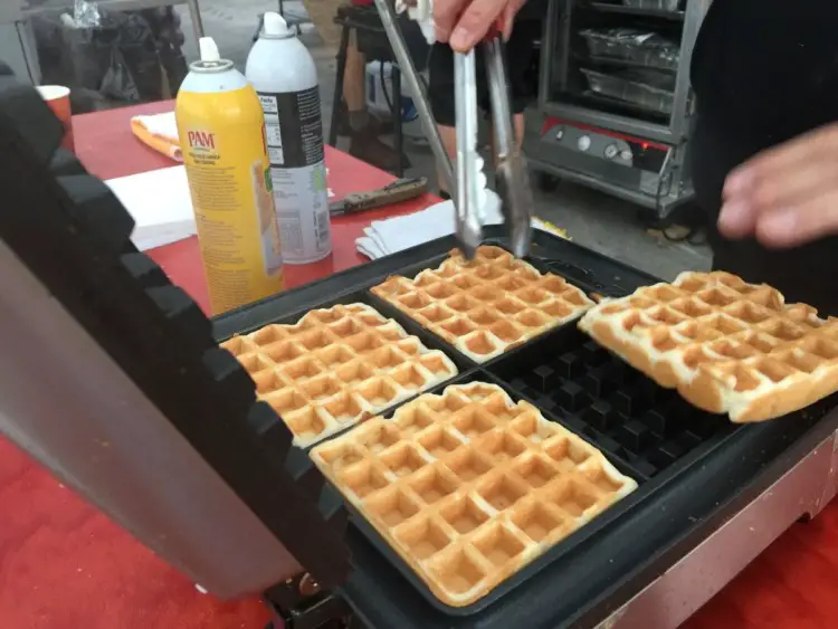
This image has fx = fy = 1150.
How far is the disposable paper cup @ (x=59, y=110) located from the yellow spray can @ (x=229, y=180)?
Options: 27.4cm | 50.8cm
27.4cm
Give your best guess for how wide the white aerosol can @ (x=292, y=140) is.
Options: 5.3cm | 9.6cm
5.3cm
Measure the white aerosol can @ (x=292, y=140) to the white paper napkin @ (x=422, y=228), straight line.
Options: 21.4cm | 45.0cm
21.4cm
